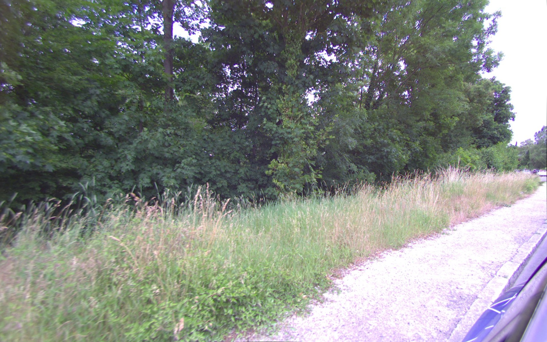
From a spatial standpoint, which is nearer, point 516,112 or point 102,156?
point 102,156

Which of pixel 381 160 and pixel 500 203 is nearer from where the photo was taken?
pixel 500 203

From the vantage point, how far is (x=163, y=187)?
8270 mm

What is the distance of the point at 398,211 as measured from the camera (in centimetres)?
588

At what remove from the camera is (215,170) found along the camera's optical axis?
10.1m

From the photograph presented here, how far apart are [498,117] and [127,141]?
3685cm

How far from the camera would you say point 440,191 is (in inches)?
365

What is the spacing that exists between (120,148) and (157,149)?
1007 mm

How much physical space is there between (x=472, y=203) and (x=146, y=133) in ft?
30.6

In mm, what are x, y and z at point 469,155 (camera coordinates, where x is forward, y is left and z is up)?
(14682, -10357, 619)

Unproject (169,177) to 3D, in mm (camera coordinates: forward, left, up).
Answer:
(7505, 2663, -262)

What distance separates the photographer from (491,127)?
28026mm

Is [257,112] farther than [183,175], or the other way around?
[257,112]

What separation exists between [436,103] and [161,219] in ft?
44.9

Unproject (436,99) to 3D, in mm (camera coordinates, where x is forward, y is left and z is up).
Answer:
(13702, -8098, 3160)

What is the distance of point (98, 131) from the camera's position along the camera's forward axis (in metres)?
7.80

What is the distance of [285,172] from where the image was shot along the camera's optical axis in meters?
8.26

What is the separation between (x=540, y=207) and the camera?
9.61m

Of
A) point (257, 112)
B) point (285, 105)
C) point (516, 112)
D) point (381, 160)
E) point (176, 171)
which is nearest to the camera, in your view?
point (176, 171)

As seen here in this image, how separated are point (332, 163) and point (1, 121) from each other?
413 inches

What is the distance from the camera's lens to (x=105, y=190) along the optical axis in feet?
22.8

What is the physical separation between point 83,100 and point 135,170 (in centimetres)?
261

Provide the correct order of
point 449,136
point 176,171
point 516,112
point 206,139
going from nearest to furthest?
point 176,171 < point 206,139 < point 449,136 < point 516,112
